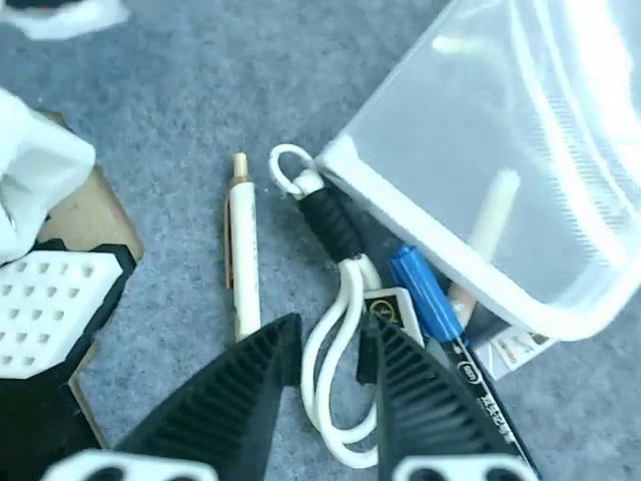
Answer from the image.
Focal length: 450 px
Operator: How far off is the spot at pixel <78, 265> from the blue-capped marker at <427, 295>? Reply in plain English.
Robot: The distance is about 14.0 centimetres.
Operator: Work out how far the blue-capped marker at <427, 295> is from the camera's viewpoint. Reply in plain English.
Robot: Estimated at 18.1 centimetres.
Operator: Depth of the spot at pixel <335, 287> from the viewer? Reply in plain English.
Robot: Somewhere near 20.1 centimetres.
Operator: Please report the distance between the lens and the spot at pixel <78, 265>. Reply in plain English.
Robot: About 18.1 centimetres.
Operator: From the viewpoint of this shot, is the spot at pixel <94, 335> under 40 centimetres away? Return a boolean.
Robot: true
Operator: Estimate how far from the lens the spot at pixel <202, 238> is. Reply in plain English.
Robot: Close to 19.9 centimetres.
